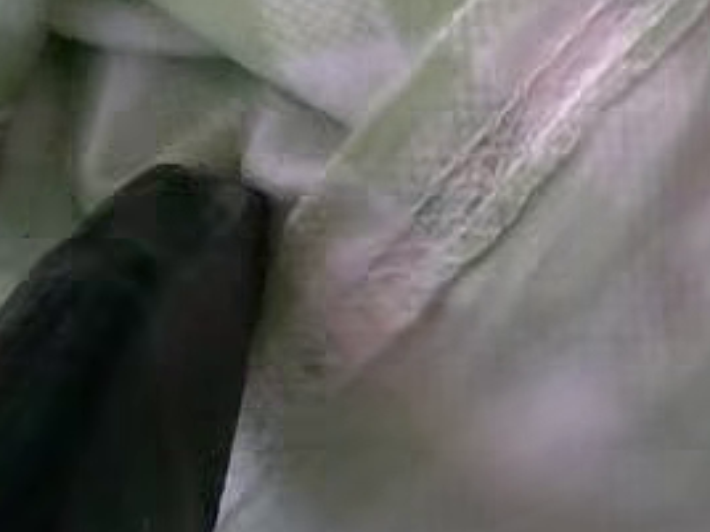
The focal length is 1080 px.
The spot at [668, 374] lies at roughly 101 millimetres from the camera.
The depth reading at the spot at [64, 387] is 67 millimetres.
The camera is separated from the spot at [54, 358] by 68 millimetres.
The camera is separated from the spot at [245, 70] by 94 millimetres.
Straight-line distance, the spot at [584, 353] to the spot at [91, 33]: 53 millimetres.
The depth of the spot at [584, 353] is 99 millimetres.
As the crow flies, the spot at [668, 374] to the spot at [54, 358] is 58 millimetres.
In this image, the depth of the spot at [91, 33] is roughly 96 millimetres.
